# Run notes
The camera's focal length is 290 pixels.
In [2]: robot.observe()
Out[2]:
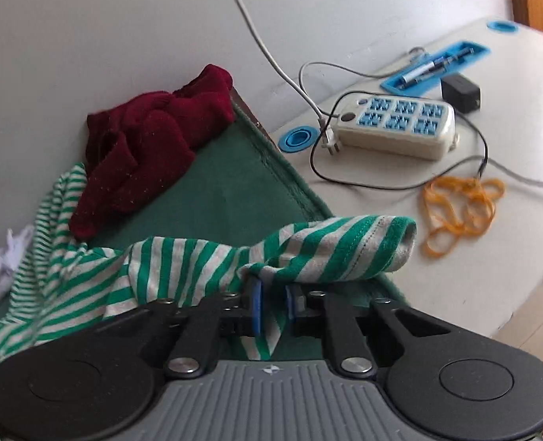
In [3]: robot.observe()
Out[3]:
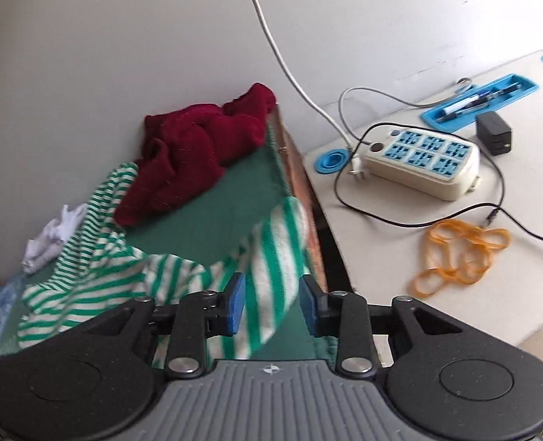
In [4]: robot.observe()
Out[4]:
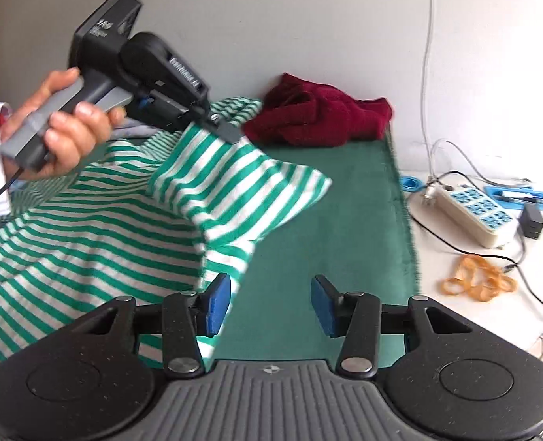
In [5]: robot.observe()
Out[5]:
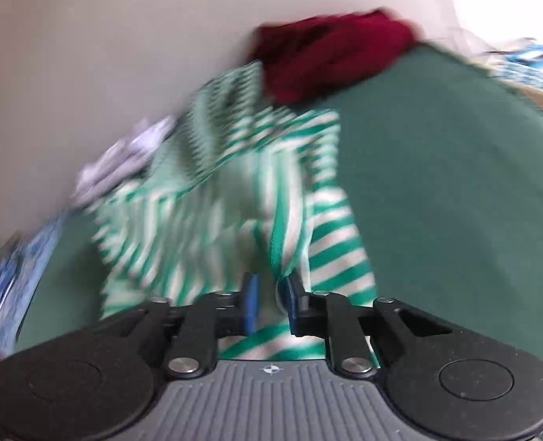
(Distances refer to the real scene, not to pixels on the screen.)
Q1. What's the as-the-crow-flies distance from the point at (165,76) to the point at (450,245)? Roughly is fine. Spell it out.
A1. Fifty-seven centimetres

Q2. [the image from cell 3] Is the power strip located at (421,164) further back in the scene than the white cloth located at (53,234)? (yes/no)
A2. No

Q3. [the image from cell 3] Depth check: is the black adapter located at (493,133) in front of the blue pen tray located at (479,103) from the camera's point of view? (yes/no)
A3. Yes

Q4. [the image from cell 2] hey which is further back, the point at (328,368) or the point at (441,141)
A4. The point at (441,141)

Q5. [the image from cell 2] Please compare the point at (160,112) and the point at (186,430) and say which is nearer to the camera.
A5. The point at (186,430)

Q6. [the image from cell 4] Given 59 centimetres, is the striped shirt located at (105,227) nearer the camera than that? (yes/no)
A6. Yes

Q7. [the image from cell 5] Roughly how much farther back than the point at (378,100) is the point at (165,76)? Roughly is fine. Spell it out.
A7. Twenty-five centimetres

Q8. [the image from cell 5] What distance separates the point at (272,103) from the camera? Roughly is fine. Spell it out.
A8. Thirty-three centimetres

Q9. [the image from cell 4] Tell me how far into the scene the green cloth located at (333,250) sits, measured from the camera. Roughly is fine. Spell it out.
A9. Twenty-five centimetres

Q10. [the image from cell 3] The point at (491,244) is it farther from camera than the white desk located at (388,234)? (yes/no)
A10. No

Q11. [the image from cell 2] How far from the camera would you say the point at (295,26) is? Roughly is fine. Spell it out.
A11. Forty-two centimetres

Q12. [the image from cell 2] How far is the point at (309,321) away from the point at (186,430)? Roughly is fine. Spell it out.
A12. Six centimetres

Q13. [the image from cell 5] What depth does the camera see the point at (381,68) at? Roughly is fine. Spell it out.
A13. Twenty-nine centimetres

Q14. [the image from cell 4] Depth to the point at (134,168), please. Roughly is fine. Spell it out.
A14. Forty-two centimetres

